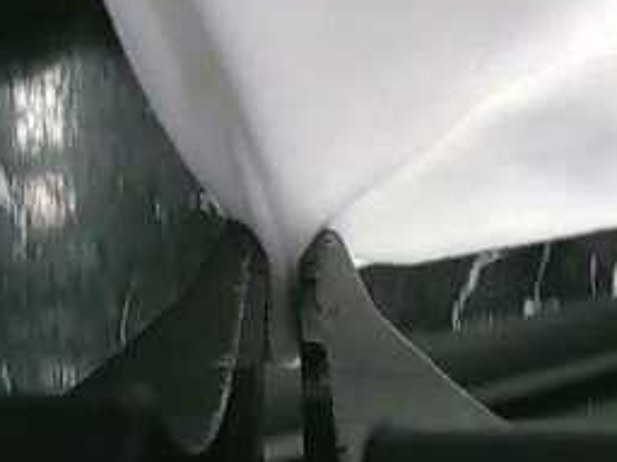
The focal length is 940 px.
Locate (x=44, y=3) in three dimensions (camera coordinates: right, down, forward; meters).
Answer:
(-0.052, -0.045, 0.181)

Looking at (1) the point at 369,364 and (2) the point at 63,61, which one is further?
(2) the point at 63,61

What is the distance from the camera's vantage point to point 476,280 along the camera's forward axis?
0.881 ft

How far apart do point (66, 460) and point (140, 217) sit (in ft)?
0.568

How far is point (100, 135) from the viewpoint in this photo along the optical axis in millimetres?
199

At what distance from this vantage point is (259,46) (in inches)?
5.95

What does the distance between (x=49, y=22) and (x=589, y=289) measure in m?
0.186

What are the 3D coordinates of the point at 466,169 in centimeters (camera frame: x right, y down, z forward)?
(2.9, -1.2, 17.5)

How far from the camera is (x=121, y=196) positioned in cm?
20.8

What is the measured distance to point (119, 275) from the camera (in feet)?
0.712

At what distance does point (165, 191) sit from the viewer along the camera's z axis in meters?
0.212

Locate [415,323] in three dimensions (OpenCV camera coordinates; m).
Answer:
(0.012, 0.010, 0.104)

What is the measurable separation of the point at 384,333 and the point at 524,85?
0.308 ft

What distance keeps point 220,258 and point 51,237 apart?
87 mm

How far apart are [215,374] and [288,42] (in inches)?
3.09

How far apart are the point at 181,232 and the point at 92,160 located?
2.9 cm

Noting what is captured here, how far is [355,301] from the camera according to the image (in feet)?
0.351

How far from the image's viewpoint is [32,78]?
187 mm

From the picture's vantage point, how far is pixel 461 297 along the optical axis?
269 millimetres
